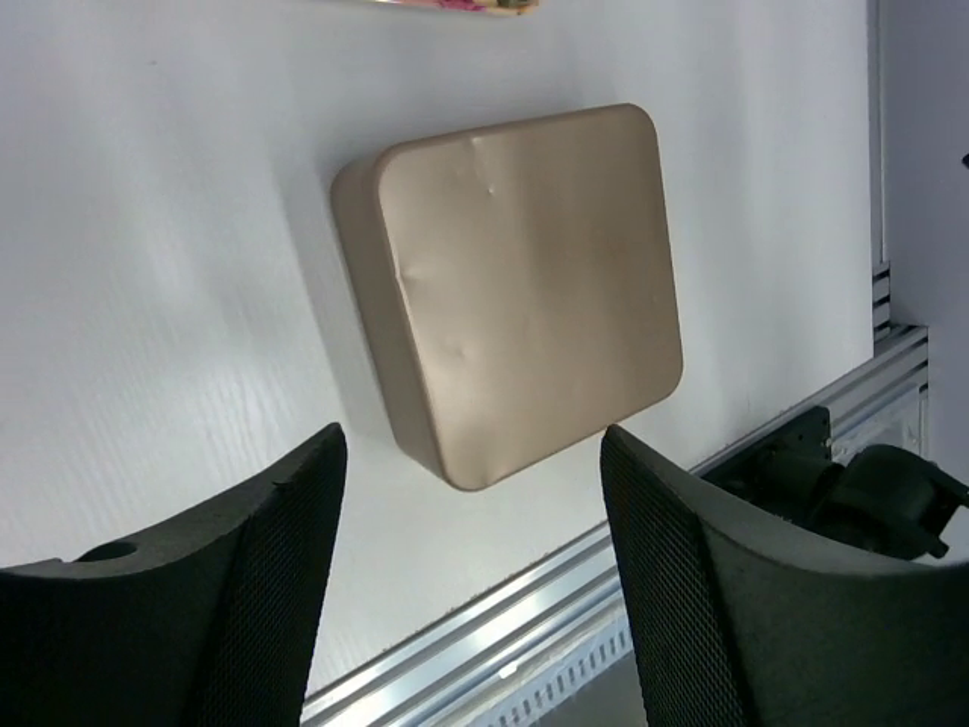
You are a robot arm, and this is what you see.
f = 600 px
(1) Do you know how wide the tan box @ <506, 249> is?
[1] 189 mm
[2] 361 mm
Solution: 1
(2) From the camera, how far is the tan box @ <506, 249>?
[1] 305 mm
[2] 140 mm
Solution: 1
